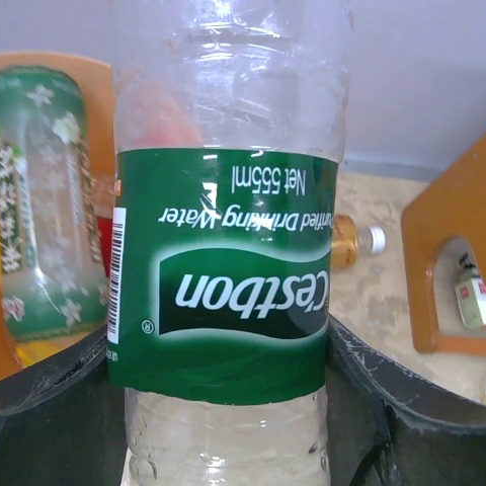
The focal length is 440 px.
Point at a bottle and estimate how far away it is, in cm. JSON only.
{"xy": [230, 68], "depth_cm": 9.2}
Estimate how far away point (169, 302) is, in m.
0.09
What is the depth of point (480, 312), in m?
0.49
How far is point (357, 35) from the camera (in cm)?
41.9
